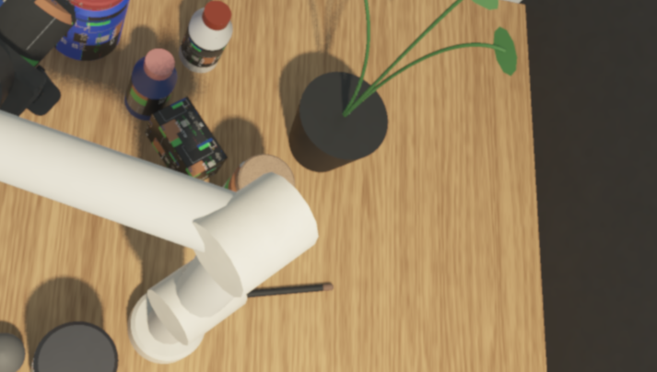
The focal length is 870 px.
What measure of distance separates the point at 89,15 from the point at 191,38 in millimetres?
124

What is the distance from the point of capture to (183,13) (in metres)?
1.047

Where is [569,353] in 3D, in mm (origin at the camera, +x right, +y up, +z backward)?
(286, -199, -1027)

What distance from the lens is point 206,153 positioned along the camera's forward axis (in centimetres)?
94.1

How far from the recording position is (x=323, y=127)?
956 millimetres

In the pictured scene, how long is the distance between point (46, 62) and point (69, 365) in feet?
1.189

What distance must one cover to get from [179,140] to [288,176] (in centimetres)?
13.7

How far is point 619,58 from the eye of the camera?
1.002m

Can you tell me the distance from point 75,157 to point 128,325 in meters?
0.380

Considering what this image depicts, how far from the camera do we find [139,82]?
917mm

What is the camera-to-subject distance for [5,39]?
77.6 centimetres

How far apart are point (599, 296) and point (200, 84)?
0.523 meters

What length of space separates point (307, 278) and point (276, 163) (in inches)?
7.01

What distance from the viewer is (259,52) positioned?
3.496 ft

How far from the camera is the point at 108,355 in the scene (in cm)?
79.7

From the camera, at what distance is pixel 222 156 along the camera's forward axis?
0.946 m

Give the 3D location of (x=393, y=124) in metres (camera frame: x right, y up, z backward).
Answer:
(0.083, 0.077, -1.098)

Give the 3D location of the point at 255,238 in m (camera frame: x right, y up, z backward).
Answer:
(-0.046, -0.033, -0.548)
